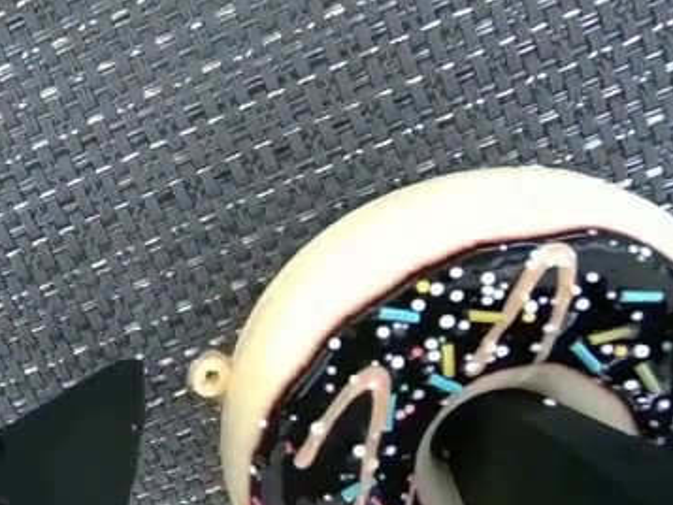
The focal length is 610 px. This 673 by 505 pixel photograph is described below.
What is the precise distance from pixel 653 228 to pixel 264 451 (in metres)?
0.064

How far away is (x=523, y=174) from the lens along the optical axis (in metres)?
0.098

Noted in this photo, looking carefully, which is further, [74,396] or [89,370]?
[89,370]

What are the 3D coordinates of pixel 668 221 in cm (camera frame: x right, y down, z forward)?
(4.9, -0.4, 9.9)

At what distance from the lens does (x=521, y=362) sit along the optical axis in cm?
9.1

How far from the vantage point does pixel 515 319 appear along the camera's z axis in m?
0.089

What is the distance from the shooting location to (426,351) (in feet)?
0.290

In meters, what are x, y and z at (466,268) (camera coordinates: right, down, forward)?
(0.017, 0.002, 0.087)

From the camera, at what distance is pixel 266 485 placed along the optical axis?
0.090 m

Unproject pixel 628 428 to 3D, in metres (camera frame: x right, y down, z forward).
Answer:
(0.042, 0.026, 0.095)

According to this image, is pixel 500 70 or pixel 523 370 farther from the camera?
pixel 500 70

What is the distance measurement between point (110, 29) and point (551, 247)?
0.257 feet

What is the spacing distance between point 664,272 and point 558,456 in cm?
3.2

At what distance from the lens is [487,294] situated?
0.288 feet

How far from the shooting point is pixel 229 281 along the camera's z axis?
0.113 meters

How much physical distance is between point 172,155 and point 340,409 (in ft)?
0.176

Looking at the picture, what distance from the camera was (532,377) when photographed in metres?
0.092

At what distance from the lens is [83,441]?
7.2 cm

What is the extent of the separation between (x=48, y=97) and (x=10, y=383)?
0.056 meters

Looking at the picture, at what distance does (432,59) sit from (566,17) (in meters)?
0.023

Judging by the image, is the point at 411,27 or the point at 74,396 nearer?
the point at 74,396
